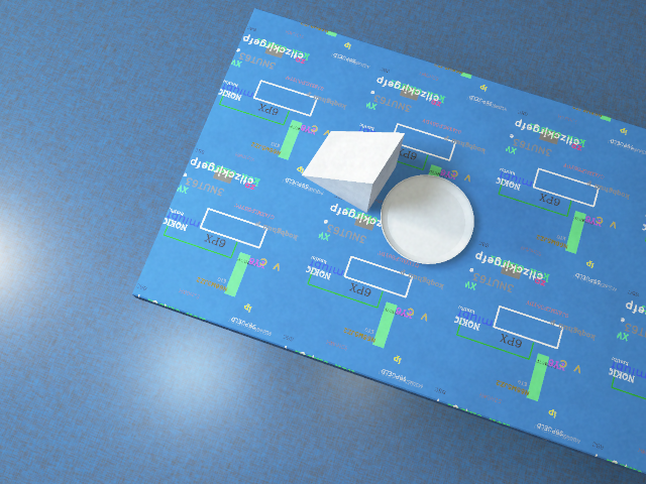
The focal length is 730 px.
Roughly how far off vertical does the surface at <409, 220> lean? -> 90 deg
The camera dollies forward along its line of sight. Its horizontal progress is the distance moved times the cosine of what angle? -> 74 deg
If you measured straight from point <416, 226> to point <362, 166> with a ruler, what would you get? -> 14 centimetres
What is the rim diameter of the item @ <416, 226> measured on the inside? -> 14 centimetres
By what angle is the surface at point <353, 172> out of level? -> 47 deg
